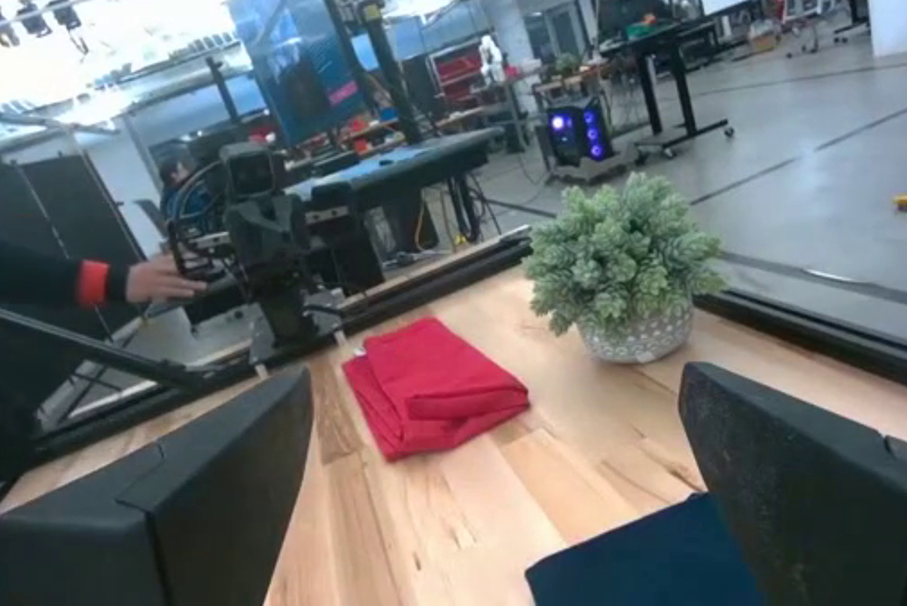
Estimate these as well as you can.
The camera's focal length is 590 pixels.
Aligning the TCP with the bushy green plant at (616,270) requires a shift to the right.
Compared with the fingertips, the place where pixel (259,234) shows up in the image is higher.
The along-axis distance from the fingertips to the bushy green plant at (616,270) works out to 11.5in.
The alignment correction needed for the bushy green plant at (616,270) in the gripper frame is 4.4in right and 3.1in down.
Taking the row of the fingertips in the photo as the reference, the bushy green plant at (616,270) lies above it.
